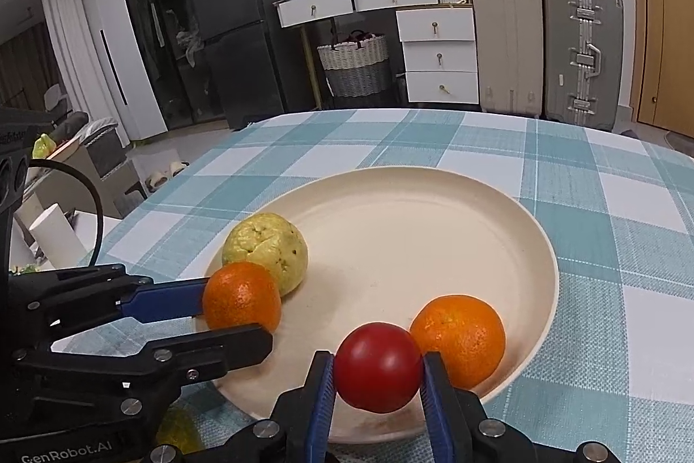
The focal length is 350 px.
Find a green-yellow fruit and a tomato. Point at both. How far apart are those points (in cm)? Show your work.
Green-yellow fruit: pixel (267, 241), depth ≈ 17.0 cm
Tomato: pixel (377, 368), depth ≈ 10.6 cm
Offset in the image plane ≈ 7.3 cm
Depth offset = 17.0 − 10.6 = 6.4 cm
Total distance = √(offset in the image plane² + depth offset²) = √(7.3² + 6.4²) = 9.7 cm
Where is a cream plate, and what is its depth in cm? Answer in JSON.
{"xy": [393, 238], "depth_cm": 22.0}
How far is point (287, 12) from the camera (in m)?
1.301
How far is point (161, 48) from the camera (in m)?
1.703
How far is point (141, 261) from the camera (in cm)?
26.5
